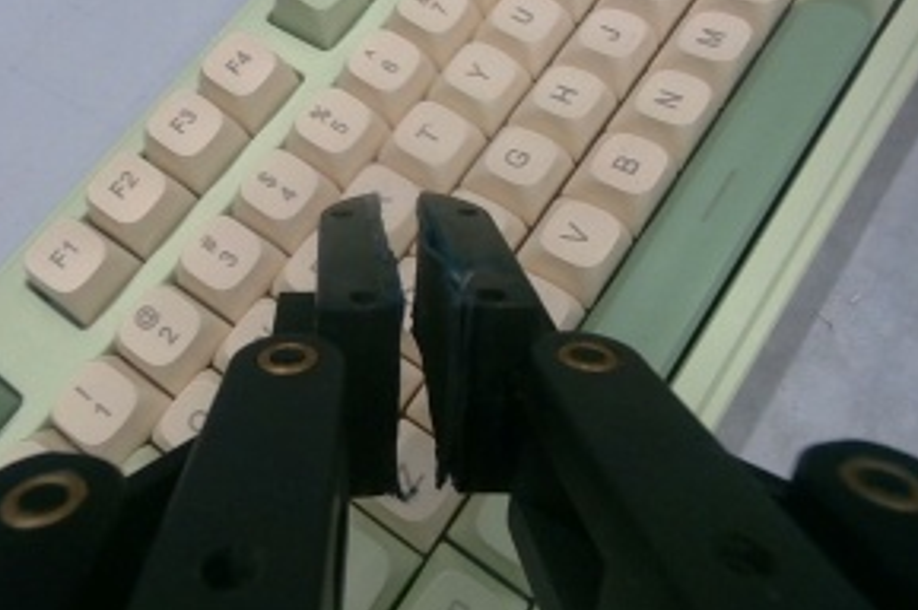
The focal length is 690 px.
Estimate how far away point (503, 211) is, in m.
0.139
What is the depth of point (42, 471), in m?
0.064
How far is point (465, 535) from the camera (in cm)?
11.8
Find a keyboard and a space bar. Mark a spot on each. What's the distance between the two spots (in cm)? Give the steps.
Keyboard: at (630, 77), depth ≈ 15.1 cm
Space bar: at (668, 284), depth ≈ 12.9 cm
Gap in the image plane ≈ 4.6 cm
Depth gap = 15.1 - 12.9 = 2.2 cm
Distance = √(gap in the image plane² + depth gap²) = √(4.6² + 2.2²) = 5.1 cm
